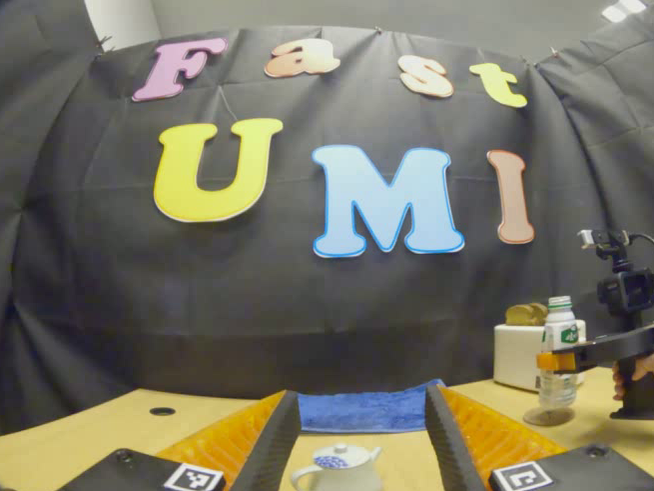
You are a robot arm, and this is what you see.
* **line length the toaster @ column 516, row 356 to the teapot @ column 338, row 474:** 56.1 cm.
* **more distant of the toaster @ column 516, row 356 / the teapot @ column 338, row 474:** The toaster.
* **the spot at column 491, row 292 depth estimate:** 75.5 cm.
